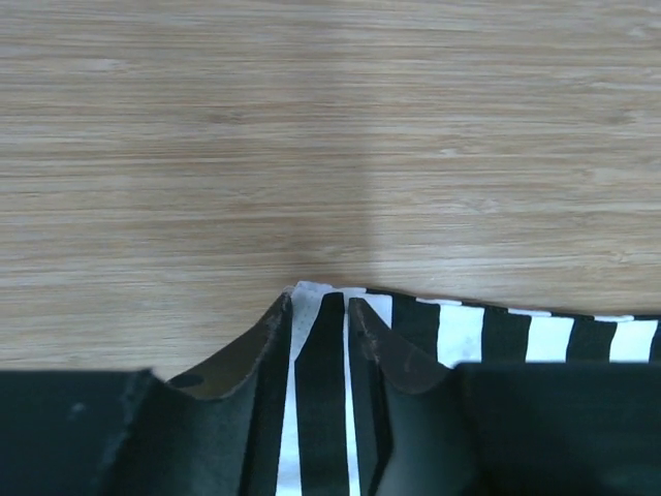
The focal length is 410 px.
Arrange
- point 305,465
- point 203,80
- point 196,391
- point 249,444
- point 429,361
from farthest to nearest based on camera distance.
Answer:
point 305,465
point 203,80
point 429,361
point 249,444
point 196,391

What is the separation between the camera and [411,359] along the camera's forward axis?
0.085 metres

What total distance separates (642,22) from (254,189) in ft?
0.519

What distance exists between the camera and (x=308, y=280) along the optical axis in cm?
15.7

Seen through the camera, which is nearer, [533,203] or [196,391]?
[196,391]

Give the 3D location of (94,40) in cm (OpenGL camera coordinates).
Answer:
(-8.1, 7.1, -13.6)

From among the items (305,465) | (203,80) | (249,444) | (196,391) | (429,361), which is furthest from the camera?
(305,465)

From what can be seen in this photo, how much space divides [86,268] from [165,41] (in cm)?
8.6

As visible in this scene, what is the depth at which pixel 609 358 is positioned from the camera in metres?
0.172

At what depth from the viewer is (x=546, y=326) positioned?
16.6cm

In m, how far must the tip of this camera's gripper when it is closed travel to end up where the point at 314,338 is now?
0.017

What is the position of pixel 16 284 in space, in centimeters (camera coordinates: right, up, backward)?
(-11.6, -1.3, -14.8)

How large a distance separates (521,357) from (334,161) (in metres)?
0.111

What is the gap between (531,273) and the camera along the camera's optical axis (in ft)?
0.539

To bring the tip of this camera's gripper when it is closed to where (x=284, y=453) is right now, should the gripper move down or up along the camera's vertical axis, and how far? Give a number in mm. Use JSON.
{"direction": "down", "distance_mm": 65}

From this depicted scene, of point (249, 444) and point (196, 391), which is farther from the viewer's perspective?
point (249, 444)

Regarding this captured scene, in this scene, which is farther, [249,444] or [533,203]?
[533,203]

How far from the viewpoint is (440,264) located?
0.160 m

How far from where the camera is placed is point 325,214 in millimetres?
153

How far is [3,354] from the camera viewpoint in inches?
5.97

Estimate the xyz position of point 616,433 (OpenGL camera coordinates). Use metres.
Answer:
(0.021, -0.014, -0.030)

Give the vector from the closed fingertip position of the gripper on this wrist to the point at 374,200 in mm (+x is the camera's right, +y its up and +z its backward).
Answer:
(20, 37, -4)

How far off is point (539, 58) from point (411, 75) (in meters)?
0.049

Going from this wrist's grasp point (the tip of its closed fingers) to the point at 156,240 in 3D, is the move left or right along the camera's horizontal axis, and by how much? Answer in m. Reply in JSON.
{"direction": "left", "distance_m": 0.061}

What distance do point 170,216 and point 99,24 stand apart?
68mm

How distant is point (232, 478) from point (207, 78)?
128mm

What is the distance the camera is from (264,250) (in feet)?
0.503
